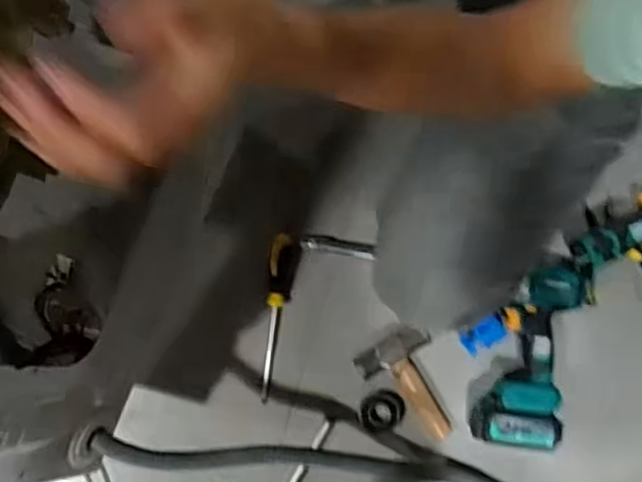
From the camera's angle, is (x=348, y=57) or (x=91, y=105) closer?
(x=91, y=105)

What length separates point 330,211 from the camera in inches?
41.51

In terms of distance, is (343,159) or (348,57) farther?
(343,159)

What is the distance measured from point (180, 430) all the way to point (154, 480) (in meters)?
0.090

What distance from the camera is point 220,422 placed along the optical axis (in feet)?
3.289

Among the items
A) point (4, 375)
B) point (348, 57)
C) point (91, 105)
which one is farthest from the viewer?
point (4, 375)

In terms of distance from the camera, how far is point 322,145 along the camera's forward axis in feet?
3.395

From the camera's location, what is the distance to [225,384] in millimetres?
1008

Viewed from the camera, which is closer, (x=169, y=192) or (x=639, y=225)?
(x=169, y=192)

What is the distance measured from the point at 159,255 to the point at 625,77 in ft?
1.507

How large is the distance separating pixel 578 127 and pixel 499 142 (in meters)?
0.069

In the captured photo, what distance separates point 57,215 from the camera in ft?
3.192

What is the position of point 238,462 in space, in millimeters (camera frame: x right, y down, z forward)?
(-123, 329, 1002)

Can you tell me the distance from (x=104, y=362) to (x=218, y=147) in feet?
0.847

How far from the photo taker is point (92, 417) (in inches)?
29.23

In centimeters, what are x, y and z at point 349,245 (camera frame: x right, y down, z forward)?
(3.9, 0.9, 101.5)

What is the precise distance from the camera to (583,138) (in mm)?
669

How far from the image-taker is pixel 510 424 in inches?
37.34

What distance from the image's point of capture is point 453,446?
1.015m

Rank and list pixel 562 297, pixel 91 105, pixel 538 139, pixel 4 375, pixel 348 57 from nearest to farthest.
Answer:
pixel 91 105, pixel 348 57, pixel 4 375, pixel 538 139, pixel 562 297

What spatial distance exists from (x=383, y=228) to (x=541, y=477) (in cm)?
55.1

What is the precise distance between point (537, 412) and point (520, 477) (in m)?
0.153

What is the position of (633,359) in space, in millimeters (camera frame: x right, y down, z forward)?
(465, 180, 1065)
